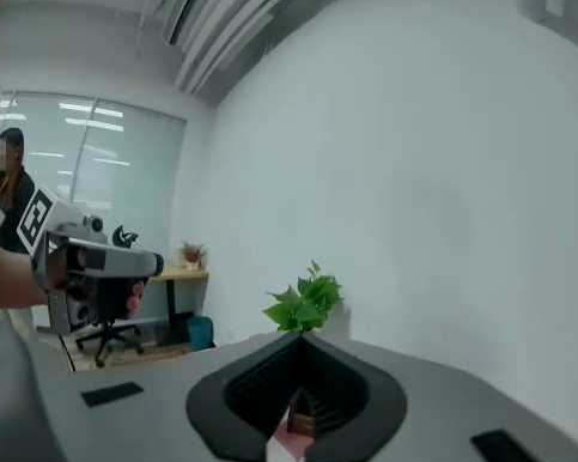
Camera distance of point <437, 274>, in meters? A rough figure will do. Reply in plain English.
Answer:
The camera sees point <437, 274> at a depth of 0.38 m.
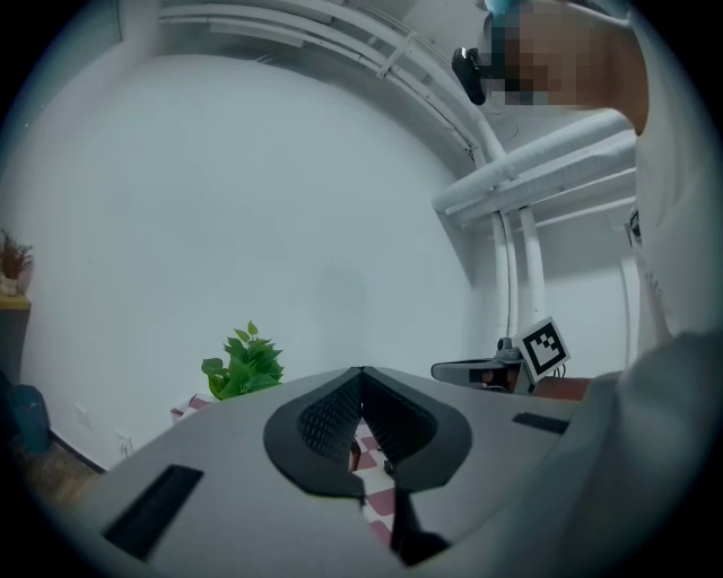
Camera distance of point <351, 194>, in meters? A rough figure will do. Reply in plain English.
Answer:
The camera sees point <351, 194> at a depth of 0.75 m.
